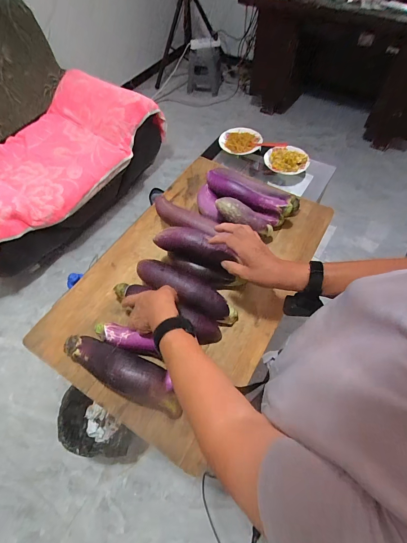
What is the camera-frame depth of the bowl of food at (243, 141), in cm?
137.6
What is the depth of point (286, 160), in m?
1.25
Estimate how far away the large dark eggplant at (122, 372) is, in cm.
50.9
